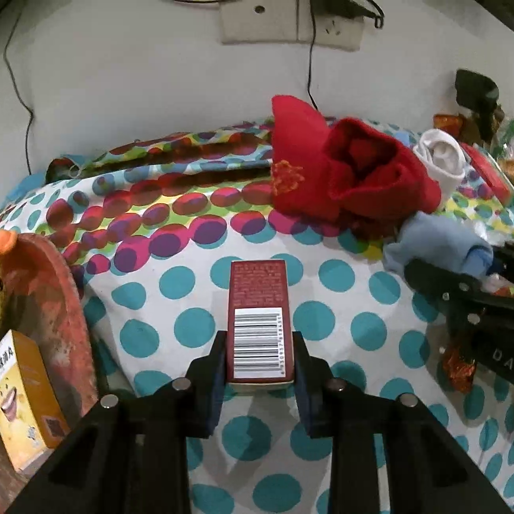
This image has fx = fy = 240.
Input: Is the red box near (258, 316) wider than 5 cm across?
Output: No
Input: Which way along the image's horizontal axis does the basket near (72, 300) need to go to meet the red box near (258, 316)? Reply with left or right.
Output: Right
